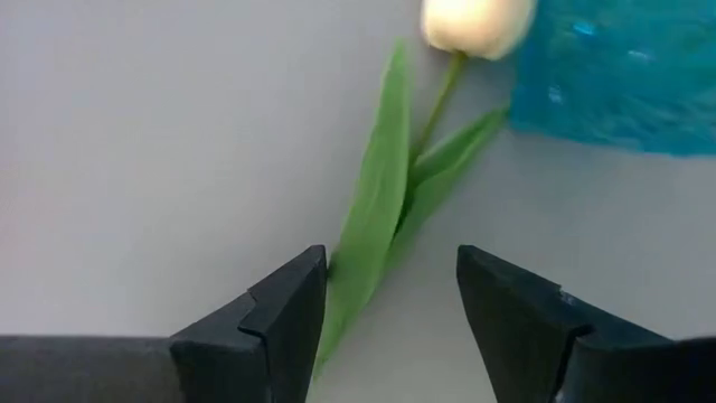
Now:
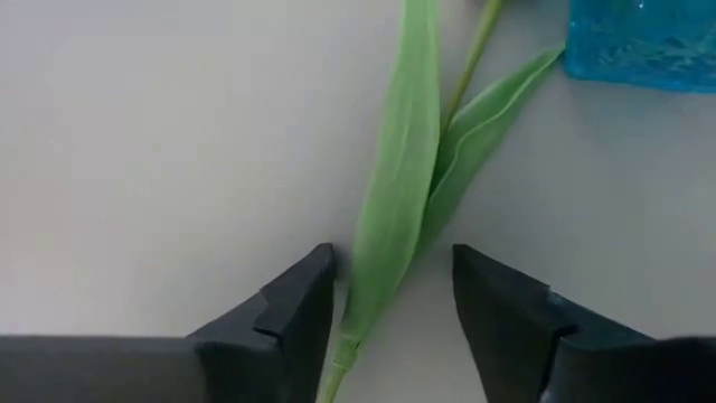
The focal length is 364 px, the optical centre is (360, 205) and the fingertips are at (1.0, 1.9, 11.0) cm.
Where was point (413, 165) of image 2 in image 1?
[387, 198]
